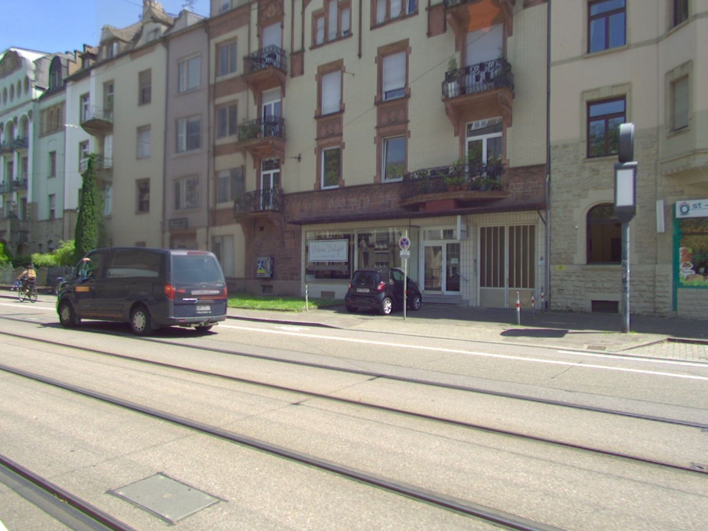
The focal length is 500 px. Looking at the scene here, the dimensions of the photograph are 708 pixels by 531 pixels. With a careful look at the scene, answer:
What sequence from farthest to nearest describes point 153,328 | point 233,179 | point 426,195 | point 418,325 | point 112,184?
point 112,184
point 233,179
point 426,195
point 418,325
point 153,328

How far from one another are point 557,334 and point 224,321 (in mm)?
7688

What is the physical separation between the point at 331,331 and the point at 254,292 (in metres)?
1.94

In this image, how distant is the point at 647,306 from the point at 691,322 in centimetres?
279

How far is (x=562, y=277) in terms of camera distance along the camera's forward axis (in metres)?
17.5

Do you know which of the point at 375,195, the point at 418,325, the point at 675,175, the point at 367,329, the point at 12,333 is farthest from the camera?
the point at 375,195

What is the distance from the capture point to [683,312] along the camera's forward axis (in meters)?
15.4

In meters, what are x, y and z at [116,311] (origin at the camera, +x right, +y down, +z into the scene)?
(-5.38, 1.03, 11.29)

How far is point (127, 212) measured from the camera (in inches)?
1330

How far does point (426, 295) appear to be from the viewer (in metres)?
19.9

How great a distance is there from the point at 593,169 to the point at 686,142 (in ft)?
9.07

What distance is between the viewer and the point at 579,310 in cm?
1599

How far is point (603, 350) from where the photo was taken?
10098 mm

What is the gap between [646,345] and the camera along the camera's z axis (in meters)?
11.0

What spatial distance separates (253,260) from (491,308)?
9083mm

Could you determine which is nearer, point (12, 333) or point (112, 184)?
point (12, 333)

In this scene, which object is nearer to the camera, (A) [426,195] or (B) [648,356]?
(B) [648,356]

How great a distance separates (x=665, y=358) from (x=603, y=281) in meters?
7.87

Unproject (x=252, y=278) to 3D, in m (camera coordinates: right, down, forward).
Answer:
(-2.25, 0.27, 11.13)

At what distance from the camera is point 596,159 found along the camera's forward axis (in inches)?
669

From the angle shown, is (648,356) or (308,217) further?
(308,217)

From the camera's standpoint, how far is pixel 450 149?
20053 millimetres

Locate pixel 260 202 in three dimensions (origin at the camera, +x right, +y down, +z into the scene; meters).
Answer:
(-4.96, -3.24, 26.52)
